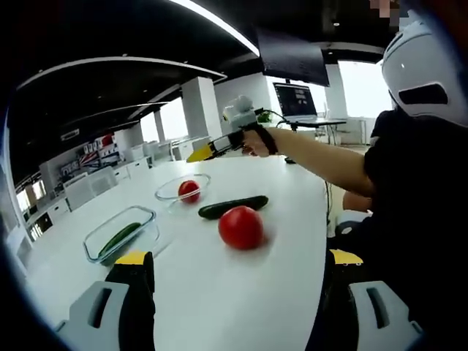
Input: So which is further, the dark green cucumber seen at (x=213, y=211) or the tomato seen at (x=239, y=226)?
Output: the dark green cucumber
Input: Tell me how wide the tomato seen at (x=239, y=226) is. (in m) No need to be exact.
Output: roughly 0.07 m
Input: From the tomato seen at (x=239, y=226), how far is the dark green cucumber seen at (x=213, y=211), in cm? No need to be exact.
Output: roughly 13 cm
